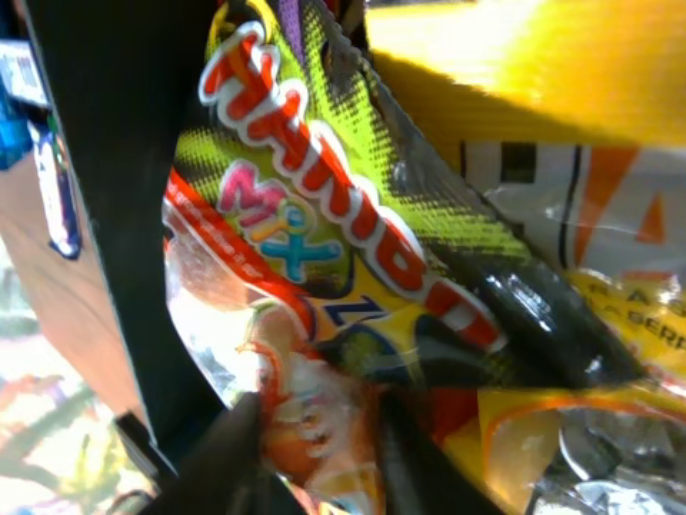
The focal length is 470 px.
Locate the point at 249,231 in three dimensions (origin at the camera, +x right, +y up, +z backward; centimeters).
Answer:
(-2.0, 0.6, -9.6)

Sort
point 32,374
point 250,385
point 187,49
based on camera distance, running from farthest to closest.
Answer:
1. point 32,374
2. point 187,49
3. point 250,385

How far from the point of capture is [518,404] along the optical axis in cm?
8.0

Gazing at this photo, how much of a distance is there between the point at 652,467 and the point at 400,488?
1.64 inches

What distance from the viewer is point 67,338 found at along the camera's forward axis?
64.0 centimetres

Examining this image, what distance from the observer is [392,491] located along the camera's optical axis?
0.062m

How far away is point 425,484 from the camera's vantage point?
0.062 metres

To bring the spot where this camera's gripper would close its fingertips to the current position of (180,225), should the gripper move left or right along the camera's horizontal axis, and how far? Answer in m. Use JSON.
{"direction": "left", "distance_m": 0.030}

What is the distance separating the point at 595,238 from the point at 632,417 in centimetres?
2.9

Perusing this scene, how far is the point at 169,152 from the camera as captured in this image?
13.1cm

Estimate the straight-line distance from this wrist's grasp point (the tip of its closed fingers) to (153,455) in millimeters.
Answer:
486

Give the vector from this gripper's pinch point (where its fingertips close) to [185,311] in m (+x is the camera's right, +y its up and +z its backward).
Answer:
(-0.030, 0.022, -0.009)

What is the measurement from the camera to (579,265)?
0.243ft

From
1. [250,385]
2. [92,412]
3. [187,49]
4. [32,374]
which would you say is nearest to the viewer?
[250,385]

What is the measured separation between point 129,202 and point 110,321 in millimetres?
371

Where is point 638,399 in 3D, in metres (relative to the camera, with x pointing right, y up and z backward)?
(0.044, -0.021, -0.072)

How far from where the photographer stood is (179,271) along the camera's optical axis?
10.4 cm

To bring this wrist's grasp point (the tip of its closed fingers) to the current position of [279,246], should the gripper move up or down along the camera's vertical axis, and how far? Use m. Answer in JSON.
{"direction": "up", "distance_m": 0.037}

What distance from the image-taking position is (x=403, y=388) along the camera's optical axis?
84 millimetres

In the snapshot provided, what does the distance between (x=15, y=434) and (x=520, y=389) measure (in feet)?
4.065

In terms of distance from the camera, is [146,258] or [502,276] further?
[146,258]

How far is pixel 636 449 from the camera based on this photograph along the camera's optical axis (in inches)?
2.96

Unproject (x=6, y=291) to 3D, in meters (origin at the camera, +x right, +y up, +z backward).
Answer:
(-0.713, -0.071, -0.931)

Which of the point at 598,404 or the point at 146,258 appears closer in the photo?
the point at 598,404

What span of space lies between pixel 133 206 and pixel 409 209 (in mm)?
85

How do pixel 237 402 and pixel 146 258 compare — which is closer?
pixel 237 402

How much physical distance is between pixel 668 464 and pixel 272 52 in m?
0.098
